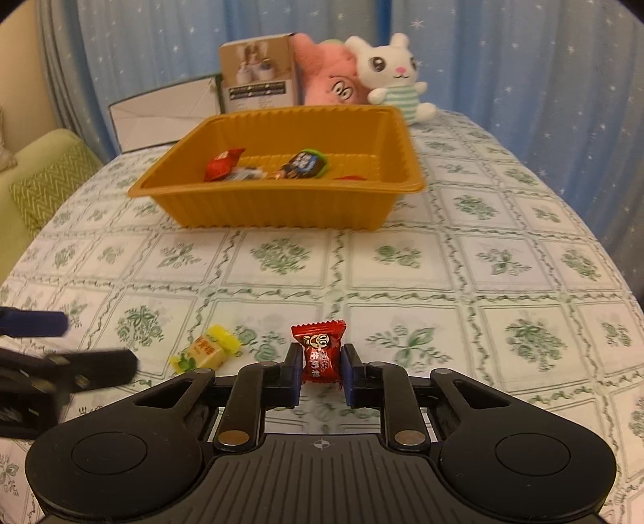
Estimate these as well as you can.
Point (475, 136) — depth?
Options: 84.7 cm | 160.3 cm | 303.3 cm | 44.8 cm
44.8 cm
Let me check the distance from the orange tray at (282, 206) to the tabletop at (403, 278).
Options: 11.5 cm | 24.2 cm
11.5 cm
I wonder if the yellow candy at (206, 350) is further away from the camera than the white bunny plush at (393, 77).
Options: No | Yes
No
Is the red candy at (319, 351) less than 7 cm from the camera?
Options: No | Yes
No
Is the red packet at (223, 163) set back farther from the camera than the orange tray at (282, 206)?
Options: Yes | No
Yes
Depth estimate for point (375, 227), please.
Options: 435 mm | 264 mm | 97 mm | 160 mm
264 mm
